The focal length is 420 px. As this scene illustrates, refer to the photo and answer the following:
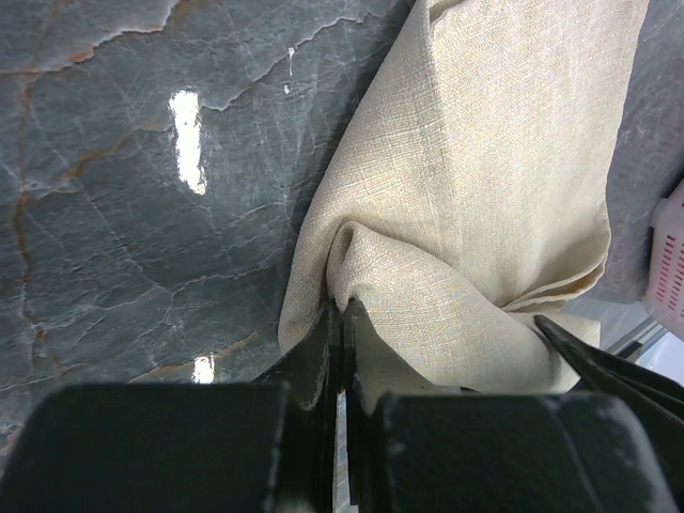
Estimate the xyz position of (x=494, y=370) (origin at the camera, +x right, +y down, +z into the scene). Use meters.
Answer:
(0.070, 0.053, 0.199)

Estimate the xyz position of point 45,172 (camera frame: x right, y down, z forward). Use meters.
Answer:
(-0.065, -0.018, 0.090)

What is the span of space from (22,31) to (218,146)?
4.4cm

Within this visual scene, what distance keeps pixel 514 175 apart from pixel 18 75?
0.190 m

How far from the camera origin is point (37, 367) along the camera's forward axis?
105 millimetres

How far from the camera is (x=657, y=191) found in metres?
0.367

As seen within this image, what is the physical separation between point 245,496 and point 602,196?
0.306 m

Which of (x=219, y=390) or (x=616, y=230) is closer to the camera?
(x=219, y=390)

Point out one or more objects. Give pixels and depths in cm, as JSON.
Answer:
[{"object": "cloth", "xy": [482, 191], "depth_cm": 19.2}]

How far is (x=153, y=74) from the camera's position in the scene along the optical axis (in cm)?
9.5

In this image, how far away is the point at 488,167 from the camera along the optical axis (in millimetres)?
187

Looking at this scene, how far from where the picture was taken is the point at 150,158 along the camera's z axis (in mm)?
102

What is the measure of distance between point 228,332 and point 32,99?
8.2 cm

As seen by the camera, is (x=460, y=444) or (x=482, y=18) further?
(x=482, y=18)

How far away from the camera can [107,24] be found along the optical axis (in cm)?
8.6

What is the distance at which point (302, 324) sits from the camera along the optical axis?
15.1 centimetres

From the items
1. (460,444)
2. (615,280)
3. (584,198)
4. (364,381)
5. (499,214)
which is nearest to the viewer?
(460,444)

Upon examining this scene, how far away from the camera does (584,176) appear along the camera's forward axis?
24.9cm
